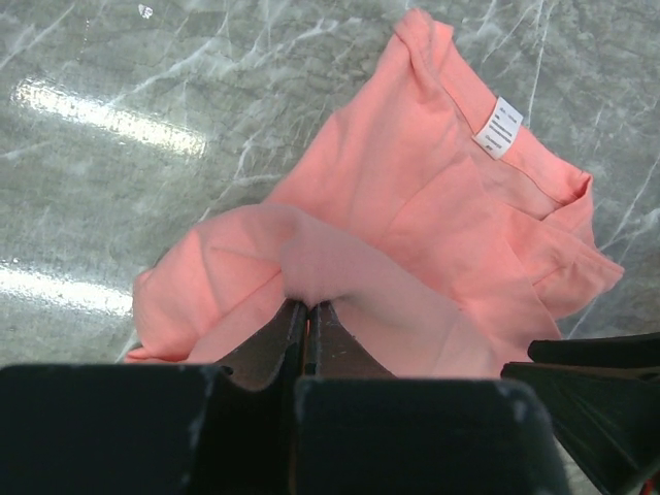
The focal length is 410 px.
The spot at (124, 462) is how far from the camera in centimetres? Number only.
3
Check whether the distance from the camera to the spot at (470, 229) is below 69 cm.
yes
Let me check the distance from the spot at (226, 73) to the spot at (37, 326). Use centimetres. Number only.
18
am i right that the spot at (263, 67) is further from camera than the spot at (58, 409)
yes
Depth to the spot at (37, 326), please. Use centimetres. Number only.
22
